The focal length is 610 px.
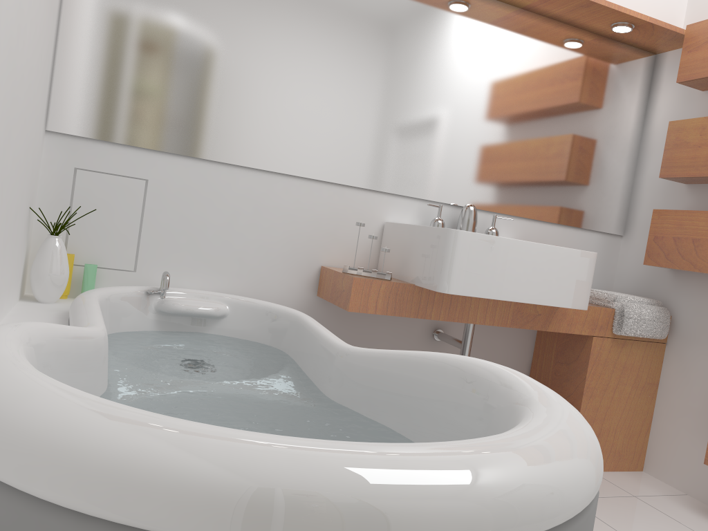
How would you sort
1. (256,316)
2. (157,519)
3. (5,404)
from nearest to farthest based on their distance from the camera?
(157,519) < (5,404) < (256,316)

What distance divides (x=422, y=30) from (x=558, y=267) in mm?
1108

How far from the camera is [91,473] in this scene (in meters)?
0.55

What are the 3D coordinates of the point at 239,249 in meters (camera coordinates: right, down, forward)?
(-0.44, -0.06, 2.33)

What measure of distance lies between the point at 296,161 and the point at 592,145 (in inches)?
56.9

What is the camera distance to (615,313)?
101 inches

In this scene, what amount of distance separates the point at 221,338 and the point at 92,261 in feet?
1.74

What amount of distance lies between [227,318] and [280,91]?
0.87 meters

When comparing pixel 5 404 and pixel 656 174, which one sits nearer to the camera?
pixel 5 404

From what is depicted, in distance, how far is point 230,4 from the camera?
87.2 inches

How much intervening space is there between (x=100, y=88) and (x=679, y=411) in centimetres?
261

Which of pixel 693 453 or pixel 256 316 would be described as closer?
pixel 256 316

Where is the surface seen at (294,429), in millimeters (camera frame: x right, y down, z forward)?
(-124, 344, 1288)

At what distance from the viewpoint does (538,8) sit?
8.62ft

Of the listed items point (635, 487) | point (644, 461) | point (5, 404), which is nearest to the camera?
point (5, 404)

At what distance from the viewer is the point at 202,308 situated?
82.8 inches

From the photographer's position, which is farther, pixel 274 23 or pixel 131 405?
pixel 274 23

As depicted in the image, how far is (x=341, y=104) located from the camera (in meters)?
2.41

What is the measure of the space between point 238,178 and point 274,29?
0.57 m

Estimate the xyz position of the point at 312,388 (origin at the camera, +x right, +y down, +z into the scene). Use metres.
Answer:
(-0.11, 0.33, 1.65)

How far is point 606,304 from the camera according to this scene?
2625mm

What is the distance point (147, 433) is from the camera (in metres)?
0.58

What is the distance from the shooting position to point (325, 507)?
547 mm
